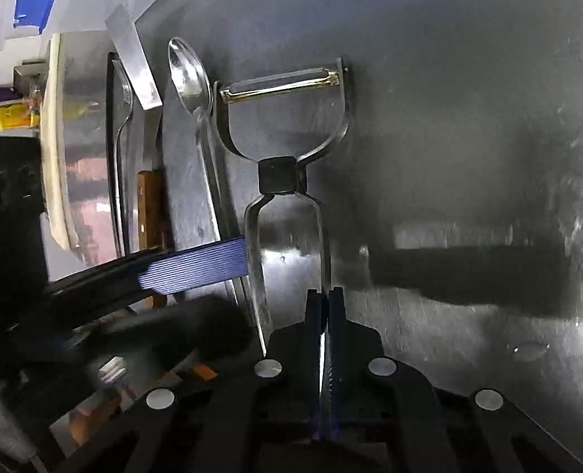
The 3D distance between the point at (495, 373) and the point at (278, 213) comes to 14 cm.
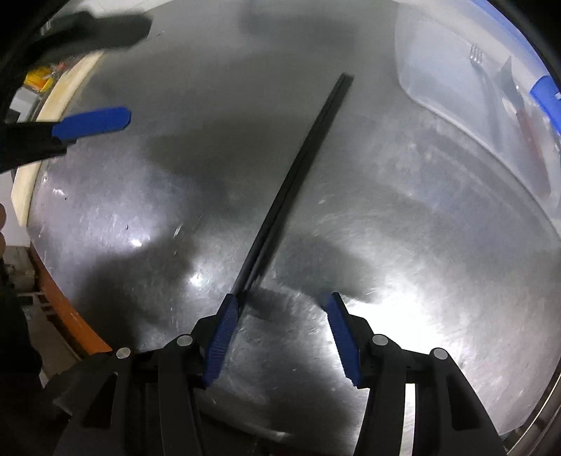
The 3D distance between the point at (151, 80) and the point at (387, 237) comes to 27 cm.
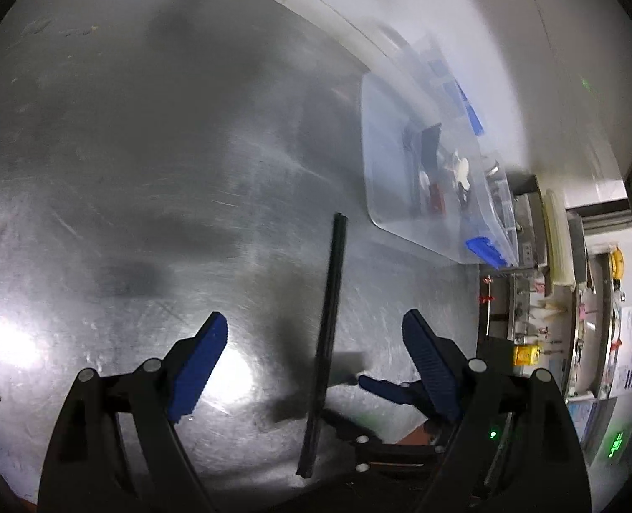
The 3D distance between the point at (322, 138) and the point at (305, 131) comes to 2 cm.
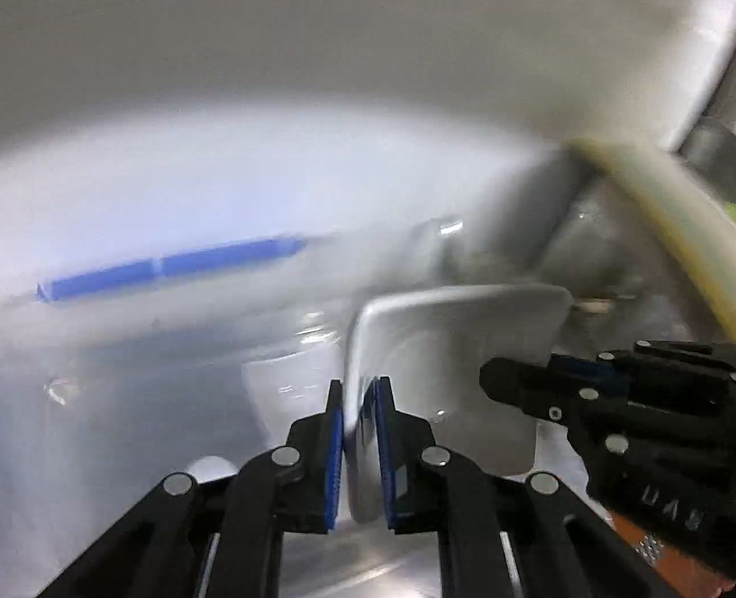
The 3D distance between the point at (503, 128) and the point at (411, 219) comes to 12 cm.
